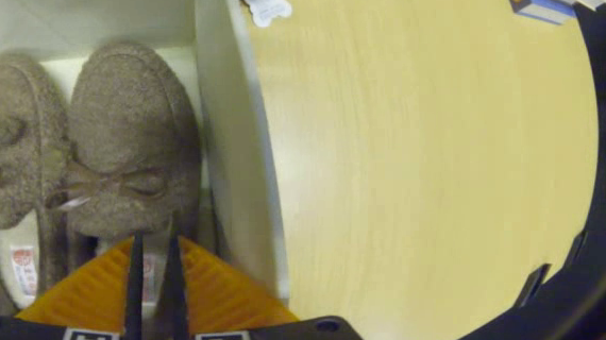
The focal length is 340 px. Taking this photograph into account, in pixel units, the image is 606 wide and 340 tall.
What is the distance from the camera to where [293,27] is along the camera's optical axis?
11.23 inches

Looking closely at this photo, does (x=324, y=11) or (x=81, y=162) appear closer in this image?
(x=81, y=162)

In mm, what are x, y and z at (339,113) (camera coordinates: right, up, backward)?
(33, 55, -301)

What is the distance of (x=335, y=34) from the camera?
298mm

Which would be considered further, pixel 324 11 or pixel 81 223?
pixel 324 11

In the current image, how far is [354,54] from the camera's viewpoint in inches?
11.99

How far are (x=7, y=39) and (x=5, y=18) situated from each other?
3.5 centimetres

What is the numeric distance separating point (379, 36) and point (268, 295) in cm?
29.2

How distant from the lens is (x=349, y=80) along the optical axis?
0.995ft

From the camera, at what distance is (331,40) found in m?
0.30

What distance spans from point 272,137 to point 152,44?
0.425 feet

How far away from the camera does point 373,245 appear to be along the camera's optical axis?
318 millimetres

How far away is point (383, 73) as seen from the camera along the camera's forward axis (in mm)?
314

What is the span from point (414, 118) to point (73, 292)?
316 mm

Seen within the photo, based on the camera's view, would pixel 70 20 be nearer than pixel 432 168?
Yes

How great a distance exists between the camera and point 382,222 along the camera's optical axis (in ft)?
1.05

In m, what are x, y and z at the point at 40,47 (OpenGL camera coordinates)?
(-0.172, 0.090, -0.165)
